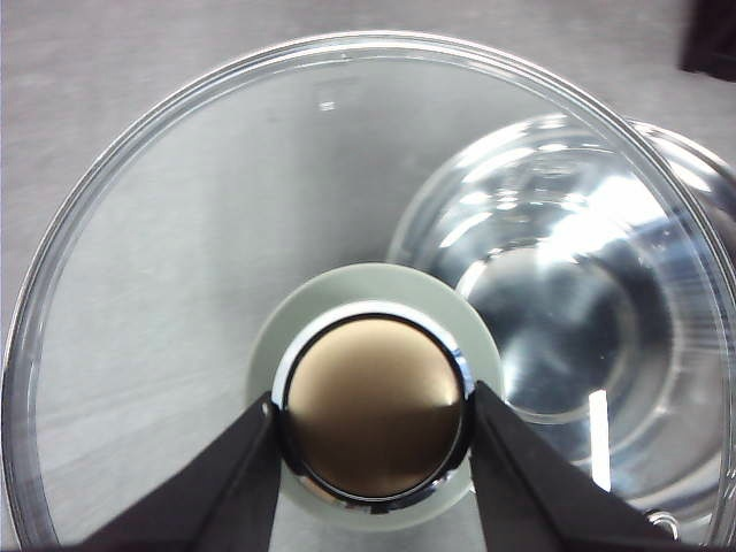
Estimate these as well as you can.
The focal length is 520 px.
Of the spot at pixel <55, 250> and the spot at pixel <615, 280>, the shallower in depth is the spot at pixel <55, 250>.
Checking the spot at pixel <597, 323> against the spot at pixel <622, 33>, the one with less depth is the spot at pixel <597, 323>.
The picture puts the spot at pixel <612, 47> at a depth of 19.2 inches.
